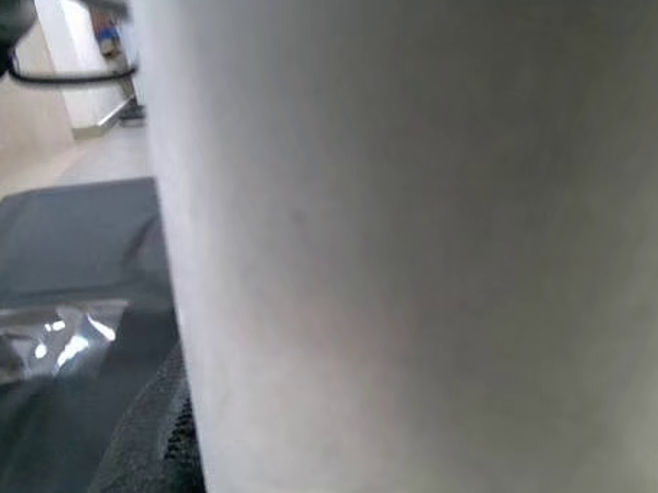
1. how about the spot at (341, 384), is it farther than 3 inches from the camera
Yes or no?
No
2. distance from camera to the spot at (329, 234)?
5.1 centimetres
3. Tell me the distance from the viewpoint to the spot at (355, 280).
5.2 centimetres
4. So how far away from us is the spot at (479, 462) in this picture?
5.7 centimetres
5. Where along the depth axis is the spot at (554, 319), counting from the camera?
5.0 centimetres
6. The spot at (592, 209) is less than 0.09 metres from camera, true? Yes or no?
Yes
